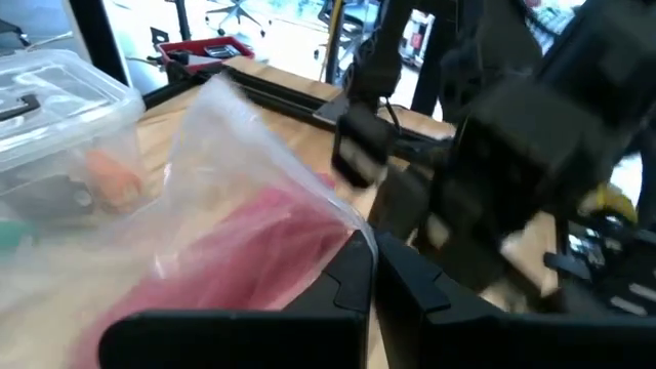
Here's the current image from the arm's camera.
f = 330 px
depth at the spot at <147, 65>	8.4 feet
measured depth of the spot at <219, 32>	10.3 feet
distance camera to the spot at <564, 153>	0.4 feet
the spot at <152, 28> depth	9.7 feet
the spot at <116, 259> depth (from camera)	1.3 feet
